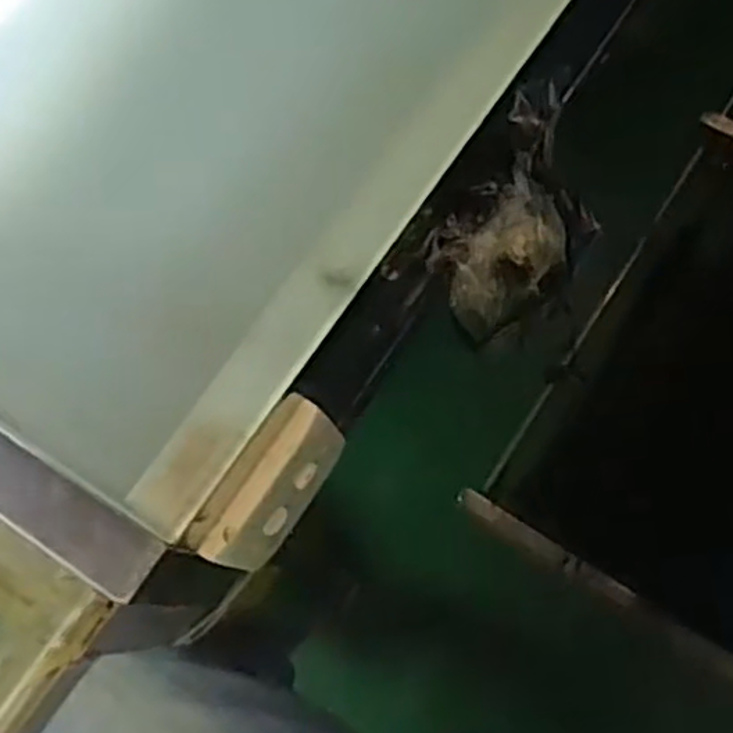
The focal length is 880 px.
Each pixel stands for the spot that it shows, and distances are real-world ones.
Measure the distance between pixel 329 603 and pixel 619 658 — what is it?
35.1 cm

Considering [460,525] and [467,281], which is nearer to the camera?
[467,281]

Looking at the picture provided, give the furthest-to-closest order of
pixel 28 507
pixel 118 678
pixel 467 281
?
pixel 118 678
pixel 467 281
pixel 28 507

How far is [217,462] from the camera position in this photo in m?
0.392

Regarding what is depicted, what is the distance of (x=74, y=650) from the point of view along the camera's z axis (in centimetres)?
38.5

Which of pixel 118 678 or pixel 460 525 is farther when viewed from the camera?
pixel 460 525

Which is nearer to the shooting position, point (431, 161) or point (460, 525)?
point (431, 161)

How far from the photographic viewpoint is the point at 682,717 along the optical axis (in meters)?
0.994

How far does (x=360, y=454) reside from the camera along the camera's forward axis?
39.91 inches

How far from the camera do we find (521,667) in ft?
3.414

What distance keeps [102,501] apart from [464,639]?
742 mm

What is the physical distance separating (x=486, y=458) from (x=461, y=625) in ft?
0.657

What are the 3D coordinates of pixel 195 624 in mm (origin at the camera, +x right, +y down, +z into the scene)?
(-95, 145, 516)

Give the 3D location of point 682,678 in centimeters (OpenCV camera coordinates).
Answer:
(37.2, 36.4, 99.8)

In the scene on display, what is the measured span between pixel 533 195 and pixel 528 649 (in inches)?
29.14

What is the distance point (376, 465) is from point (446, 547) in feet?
0.431

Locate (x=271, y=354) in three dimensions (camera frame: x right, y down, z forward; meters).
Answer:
(-0.041, -0.006, 0.403)

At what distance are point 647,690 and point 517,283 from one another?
0.729m

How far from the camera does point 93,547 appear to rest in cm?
38.7

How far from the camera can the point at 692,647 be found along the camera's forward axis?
0.992 m

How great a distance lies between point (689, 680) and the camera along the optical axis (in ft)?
3.261

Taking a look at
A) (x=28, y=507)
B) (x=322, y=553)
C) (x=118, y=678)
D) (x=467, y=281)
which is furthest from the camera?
(x=322, y=553)

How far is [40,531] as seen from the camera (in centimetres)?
39.1
